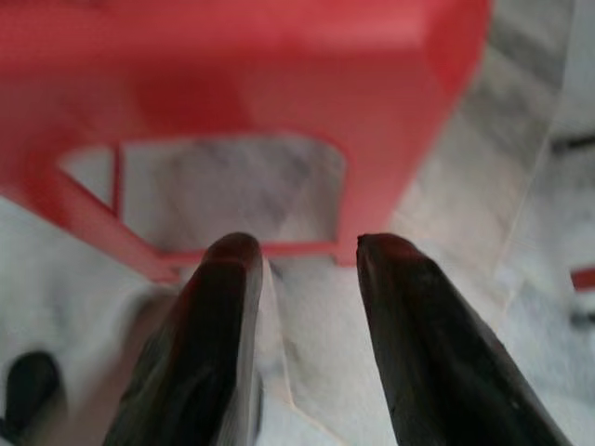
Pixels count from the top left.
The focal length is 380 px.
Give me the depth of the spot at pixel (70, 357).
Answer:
Approx. 531 mm
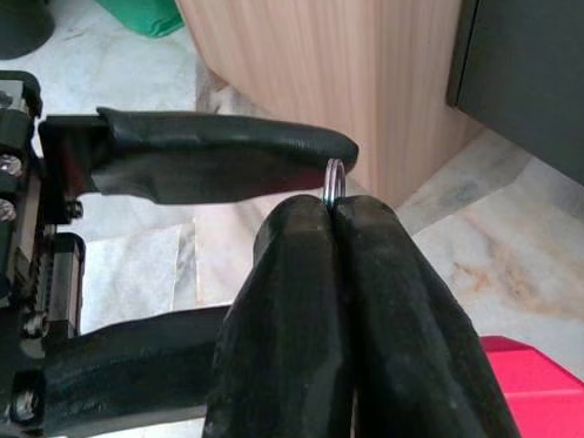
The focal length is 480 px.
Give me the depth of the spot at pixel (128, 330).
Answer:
Approx. 103 mm
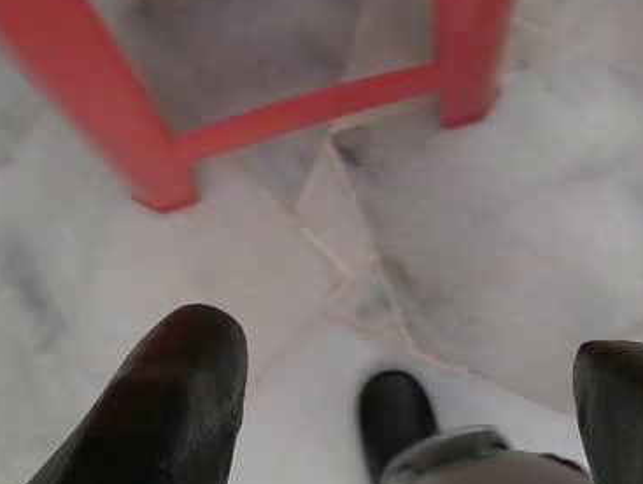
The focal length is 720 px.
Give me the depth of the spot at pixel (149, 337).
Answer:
Approx. 92 mm
